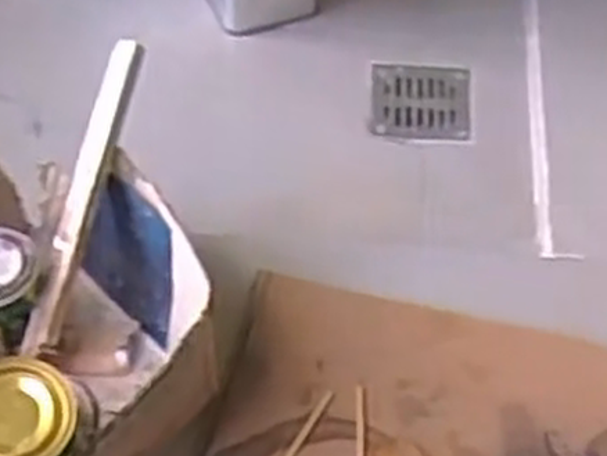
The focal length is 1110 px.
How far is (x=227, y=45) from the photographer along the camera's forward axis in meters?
1.167

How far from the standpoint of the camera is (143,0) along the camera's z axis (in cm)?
118.1

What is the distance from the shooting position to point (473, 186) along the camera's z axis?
1.071m

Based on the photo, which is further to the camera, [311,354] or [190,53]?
[190,53]

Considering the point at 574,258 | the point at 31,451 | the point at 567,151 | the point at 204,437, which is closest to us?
the point at 31,451

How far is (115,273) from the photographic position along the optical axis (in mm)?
918

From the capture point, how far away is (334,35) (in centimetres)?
117.1

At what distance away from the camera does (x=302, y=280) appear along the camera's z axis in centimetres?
94.3

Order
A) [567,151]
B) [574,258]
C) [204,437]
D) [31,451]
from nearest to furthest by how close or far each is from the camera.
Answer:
[31,451] < [204,437] < [574,258] < [567,151]

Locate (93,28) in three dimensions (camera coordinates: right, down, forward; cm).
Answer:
(-21.5, -20.4, 115.5)

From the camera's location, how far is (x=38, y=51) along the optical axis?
3.668 ft

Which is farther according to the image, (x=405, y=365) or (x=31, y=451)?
(x=405, y=365)

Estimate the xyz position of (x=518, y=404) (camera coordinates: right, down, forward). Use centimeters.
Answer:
(17.0, 13.9, 86.6)

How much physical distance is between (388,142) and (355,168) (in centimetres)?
5.3

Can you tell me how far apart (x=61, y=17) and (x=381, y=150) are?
358 millimetres

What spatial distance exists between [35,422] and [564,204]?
53.8cm

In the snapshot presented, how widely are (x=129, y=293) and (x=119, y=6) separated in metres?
0.397

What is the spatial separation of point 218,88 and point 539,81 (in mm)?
321

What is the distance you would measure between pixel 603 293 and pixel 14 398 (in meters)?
0.524

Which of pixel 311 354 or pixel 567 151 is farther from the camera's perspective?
pixel 567 151

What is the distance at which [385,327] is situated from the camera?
35.92 inches

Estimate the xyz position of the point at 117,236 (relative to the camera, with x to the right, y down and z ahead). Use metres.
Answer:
(-0.150, 0.007, 0.907)

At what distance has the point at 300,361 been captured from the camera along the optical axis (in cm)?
89.3
